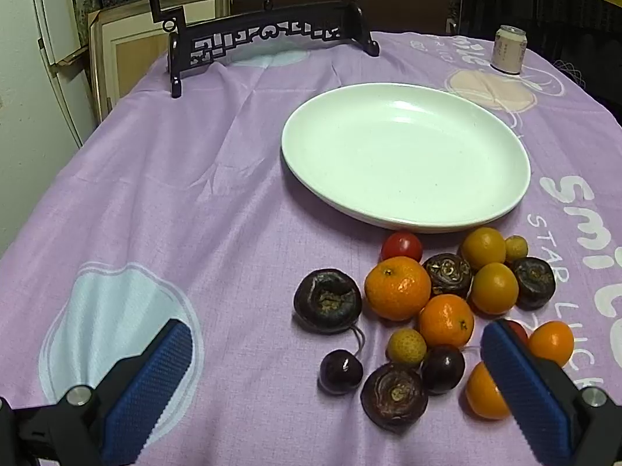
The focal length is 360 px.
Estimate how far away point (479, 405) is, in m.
0.18
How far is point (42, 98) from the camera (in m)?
0.97
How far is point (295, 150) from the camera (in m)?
0.35
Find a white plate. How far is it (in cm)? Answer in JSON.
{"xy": [394, 155], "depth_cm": 37.1}
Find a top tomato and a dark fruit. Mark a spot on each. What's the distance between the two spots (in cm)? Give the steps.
Top tomato: at (401, 245), depth ≈ 25.9 cm
Dark fruit: at (327, 300), depth ≈ 22.7 cm
Gap in the image plane ≈ 6.3 cm
Depth gap = 25.9 - 22.7 = 3.2 cm
Total distance = √(gap in the image plane² + depth gap²) = √(6.3² + 3.2²) = 7.1 cm
